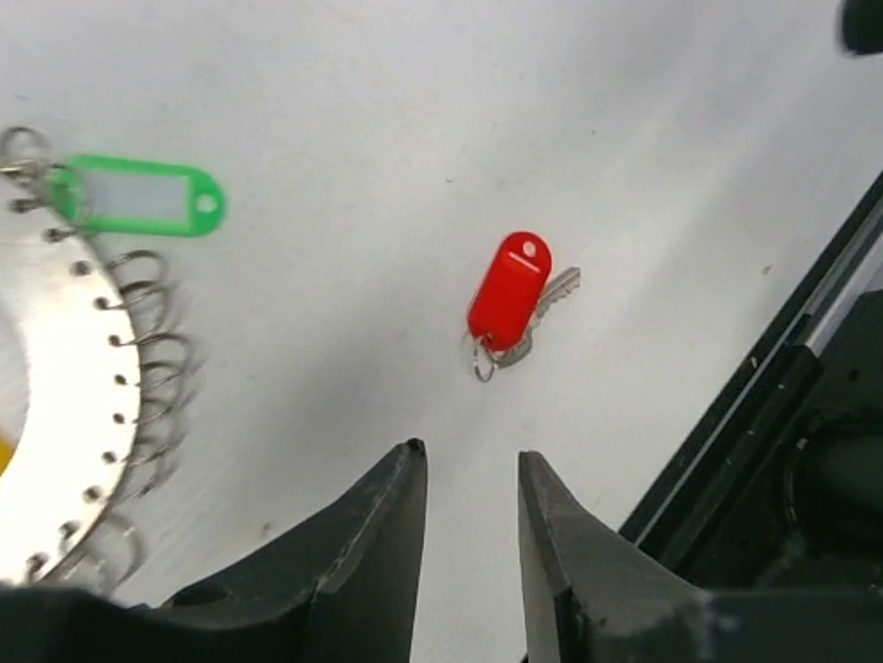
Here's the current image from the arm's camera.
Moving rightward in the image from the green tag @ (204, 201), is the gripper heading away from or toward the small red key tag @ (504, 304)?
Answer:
toward
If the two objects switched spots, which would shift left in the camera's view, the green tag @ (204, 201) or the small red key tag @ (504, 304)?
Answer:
the small red key tag
